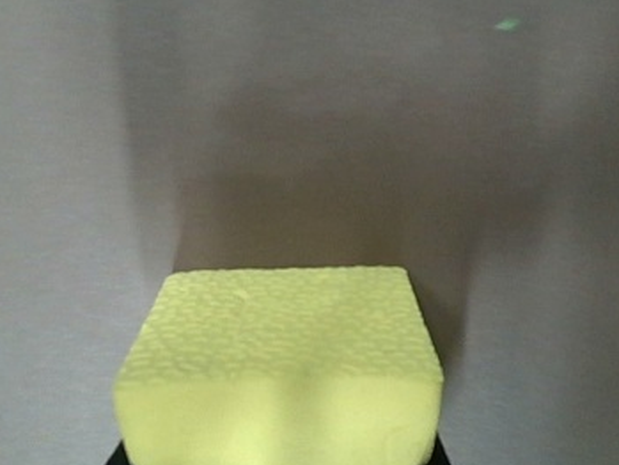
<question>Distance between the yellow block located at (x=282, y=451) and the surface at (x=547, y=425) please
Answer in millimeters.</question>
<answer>97</answer>
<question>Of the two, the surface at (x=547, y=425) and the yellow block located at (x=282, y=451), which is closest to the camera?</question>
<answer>yellow block located at (x=282, y=451)</answer>
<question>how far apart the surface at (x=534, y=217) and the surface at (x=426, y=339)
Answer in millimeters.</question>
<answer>54</answer>
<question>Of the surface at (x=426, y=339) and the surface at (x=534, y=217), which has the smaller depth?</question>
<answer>surface at (x=426, y=339)</answer>
